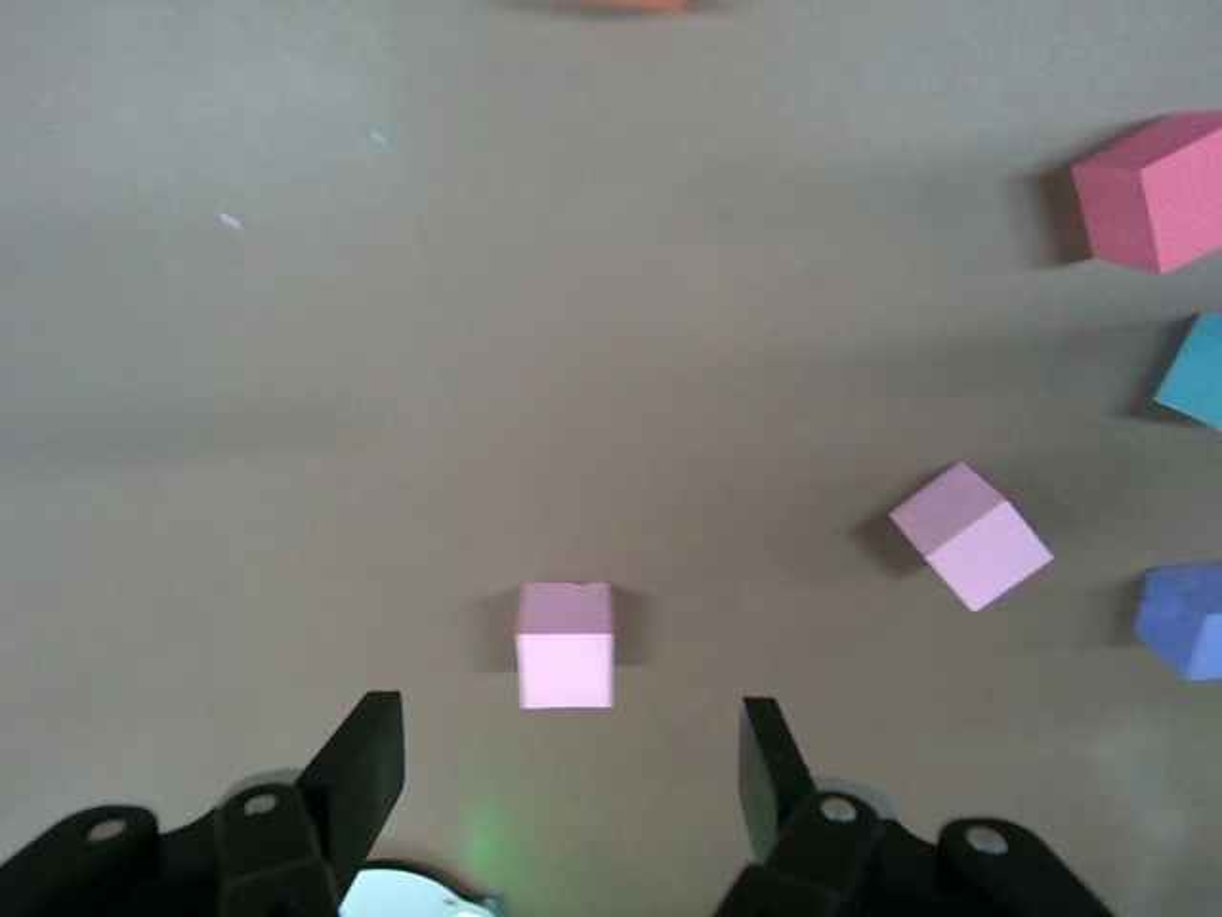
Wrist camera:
[request] Which way should I push the pink cube near column 566, row 629 to get it closer to the light pink block near column 957, row 520: left or right, from the camera's view?
A: left
B: right
[reply] B
[request] Turn the picture a quarter turn clockwise: would the indigo-purple block near column 1177, row 625 be below or above the light pink block near column 957, row 520?
A: below
B: above
[reply] A
[request] After a left-right flip of the image, is the pink cube near column 566, row 629 to the right or left of the indigo-purple block near column 1177, row 625?
A: right
B: left
[reply] A
